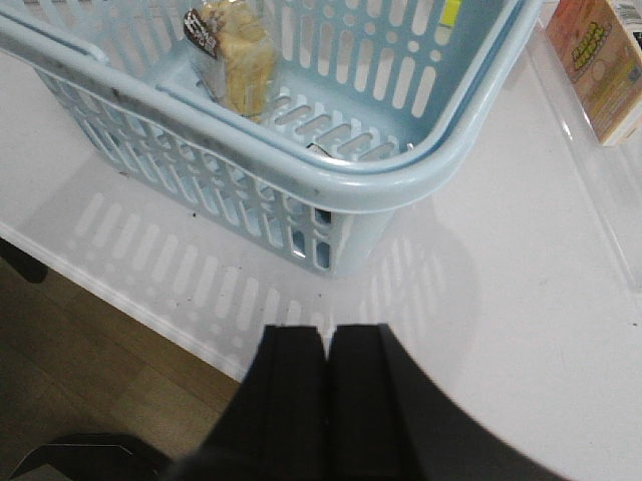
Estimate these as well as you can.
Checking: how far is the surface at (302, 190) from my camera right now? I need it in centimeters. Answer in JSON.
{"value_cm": 21.9}

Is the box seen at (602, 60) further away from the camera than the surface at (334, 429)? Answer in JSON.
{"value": true}

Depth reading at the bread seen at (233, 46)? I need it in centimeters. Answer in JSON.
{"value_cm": 39.1}

